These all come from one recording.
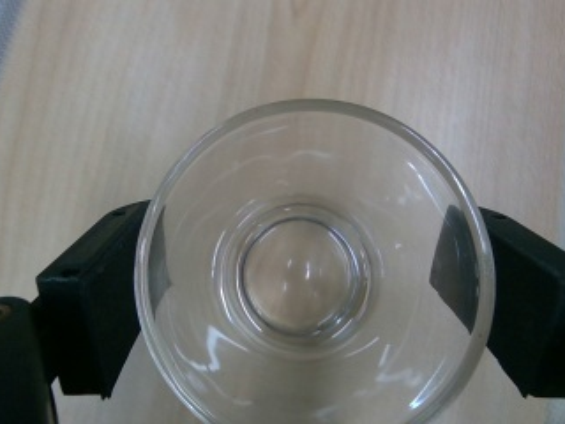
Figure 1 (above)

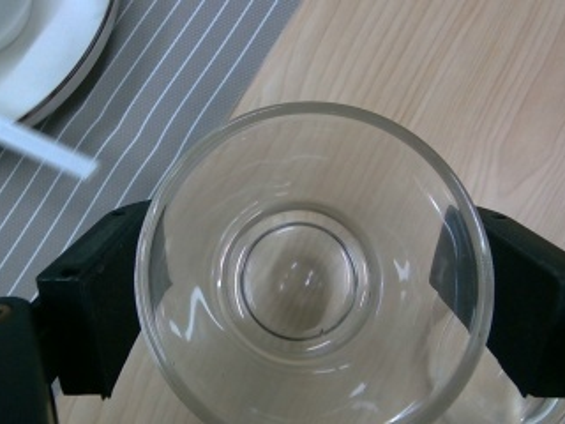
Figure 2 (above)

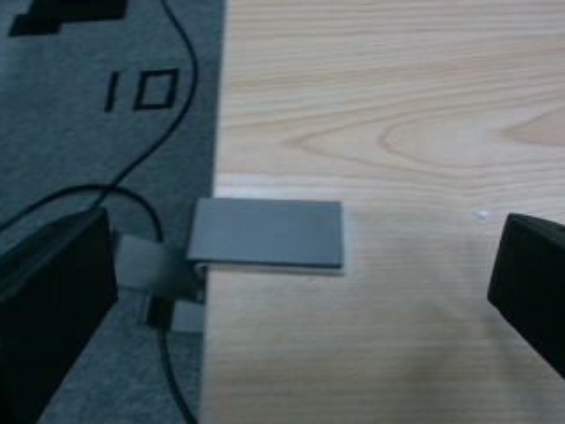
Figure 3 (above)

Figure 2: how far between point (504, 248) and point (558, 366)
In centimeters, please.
The distance from point (504, 248) to point (558, 366) is 2.3 cm.

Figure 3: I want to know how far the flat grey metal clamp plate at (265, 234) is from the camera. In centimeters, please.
The distance between the lens and the flat grey metal clamp plate at (265, 234) is 11.4 cm.

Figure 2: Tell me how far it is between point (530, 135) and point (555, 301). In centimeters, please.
The actual distance between point (530, 135) and point (555, 301) is close to 15.4 cm.

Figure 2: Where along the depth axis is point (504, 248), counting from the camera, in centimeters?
From the lens, point (504, 248) is about 8.2 cm away.

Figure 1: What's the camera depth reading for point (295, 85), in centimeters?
The distance from the camera to point (295, 85) comes out to 17.9 cm.

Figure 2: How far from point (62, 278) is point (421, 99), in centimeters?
The direct distance between point (421, 99) and point (62, 278) works out to 18.7 cm.

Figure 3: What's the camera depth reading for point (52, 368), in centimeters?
The depth at point (52, 368) is 6.5 cm.

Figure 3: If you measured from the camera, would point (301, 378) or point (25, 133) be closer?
Of point (301, 378) and point (25, 133), the one in front from the camera's view is point (301, 378).

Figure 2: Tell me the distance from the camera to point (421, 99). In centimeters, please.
Measured from the camera, point (421, 99) is 20.0 cm away.

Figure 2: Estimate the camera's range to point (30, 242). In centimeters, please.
Along the camera's viewing axis, point (30, 242) is 19.4 cm out.

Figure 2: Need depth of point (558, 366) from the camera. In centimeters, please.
From the lens, point (558, 366) is about 7.2 cm away.

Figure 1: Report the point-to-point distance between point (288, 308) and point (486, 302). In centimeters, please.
From point (288, 308) to point (486, 302) it is 7.8 cm.

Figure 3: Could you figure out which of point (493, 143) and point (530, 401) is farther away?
Of the two, point (493, 143) and point (530, 401), the farther is point (493, 143).

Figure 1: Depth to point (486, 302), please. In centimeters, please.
The range from the camera to point (486, 302) is 8.1 cm.

